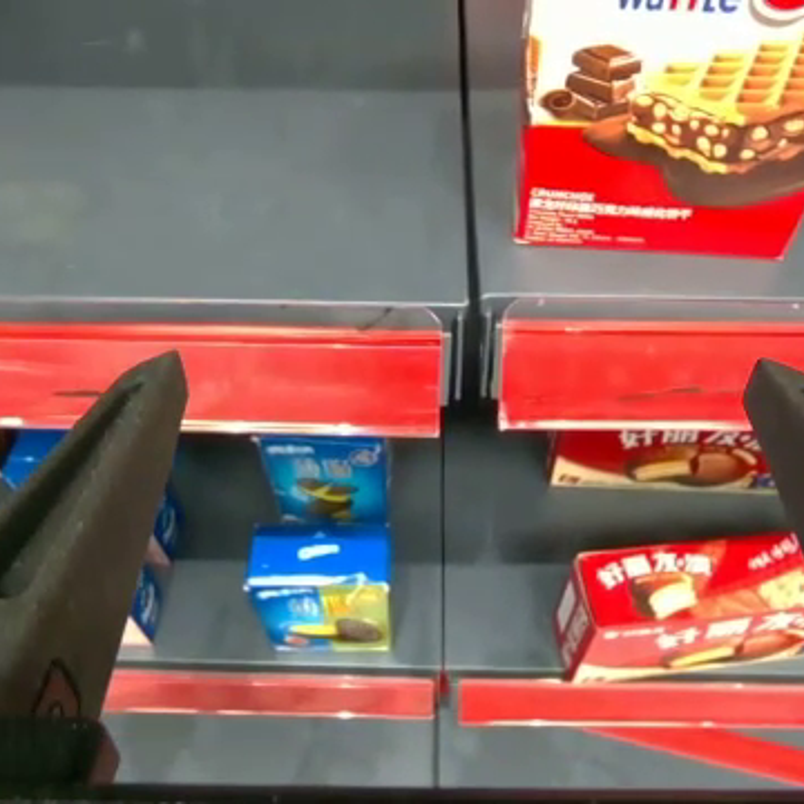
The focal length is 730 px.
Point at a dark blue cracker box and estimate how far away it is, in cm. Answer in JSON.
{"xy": [320, 566], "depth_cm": 49.7}
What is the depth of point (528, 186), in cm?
24.5
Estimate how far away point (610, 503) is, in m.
0.660
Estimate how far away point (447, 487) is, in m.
0.673
